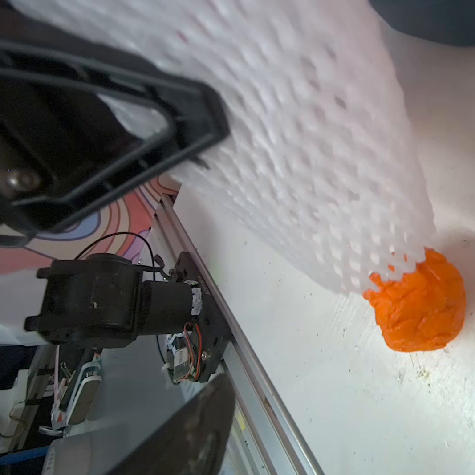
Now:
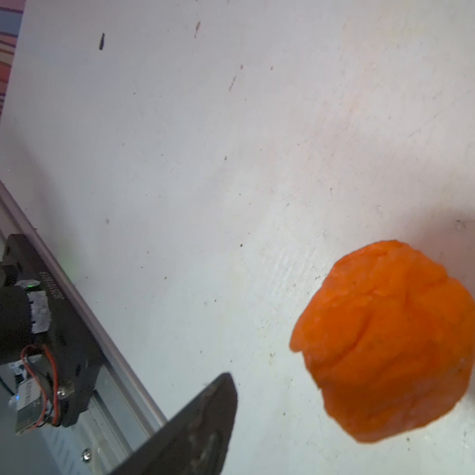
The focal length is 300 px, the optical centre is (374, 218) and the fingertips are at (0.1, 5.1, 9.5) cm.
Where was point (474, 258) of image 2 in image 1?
[474, 263]
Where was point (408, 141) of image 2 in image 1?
[438, 192]
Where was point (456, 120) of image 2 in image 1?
[465, 181]
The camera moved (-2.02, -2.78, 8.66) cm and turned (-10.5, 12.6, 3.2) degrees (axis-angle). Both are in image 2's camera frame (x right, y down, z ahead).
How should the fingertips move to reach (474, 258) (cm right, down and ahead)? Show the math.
Match in image 1: (474, 263)
Lens distortion: small
Corrected for the turn = (474, 263) rotated by (10.5, -12.6, -3.2) degrees = (405, 203)
Disparity in x = 405 − 474 = -69 px
Pixels from centre = 405 − 374 = 31 px
Depth = (focal length × move right − pixels from centre × move ahead) ÷ disparity = (300 × (-2.02) − 31 × 8.66) ÷ (-69) = (-606 − 268.46) ÷ (-69) = -874.46 ÷ (-69) = 12.7 cm
Right of the camera = (x − centre x) × depth ÷ focal length = (474 − 374) × 12.7 ÷ 300 = 4.2 cm
Down from the camera = (y − centre y) × depth ÷ focal length = (258 − 218) × 12.7 ÷ 300 = 1.7 cm
From the fingertips = (right, down, depth) − fingertips = (4.2, 1.7, 12.7) − (0.1, 5.1, 9.5) = (4.1, -3.4, 3.2) cm
Between the fingers? no
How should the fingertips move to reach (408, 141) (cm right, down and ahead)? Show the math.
Match in image 1: (438, 192)
Lens distortion: small
Corrected for the turn = (438, 192) rotated by (10.5, -12.6, -3.2) degrees = (369, 134)
Disparity in x = 369 − 408 = -39 px
Pixels from centre = 369 − 374 = -5 px
Depth = (focal length × move right − pixels from centre × move ahead) ÷ disparity = (300 × (-2.02) − (-5) × 8.66) ÷ (-39) = (-606 − (-43.3)) ÷ (-39) = -562.7 ÷ (-39) = 14.4 cm
Right of the camera ≈ 1.6 cm
Down from the camera ≈ -3.4 cm
From the fingertips = (right, down, depth) − fingertips = (1.6, -3.4, 14.4) − (0.1, 5.1, 9.5) = (1.5, -8.5, 4.9) cm
Between the fingers? no
